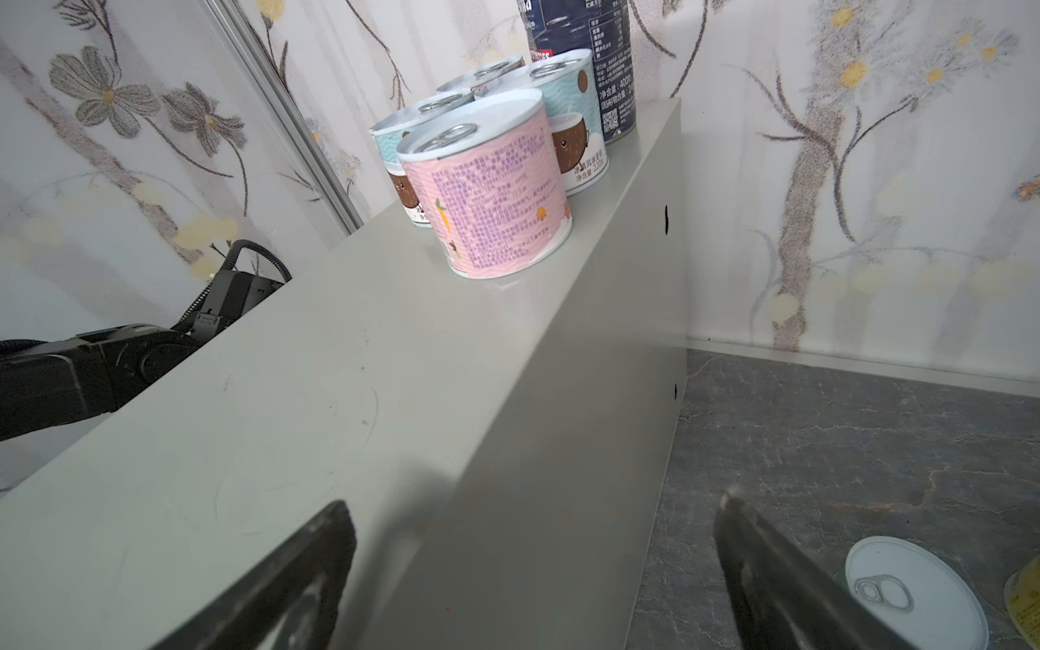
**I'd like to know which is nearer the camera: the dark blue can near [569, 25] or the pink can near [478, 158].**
Closer: the pink can

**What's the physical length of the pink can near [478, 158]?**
It's 0.095 m long.

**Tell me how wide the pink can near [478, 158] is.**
Roughly 0.065 m.

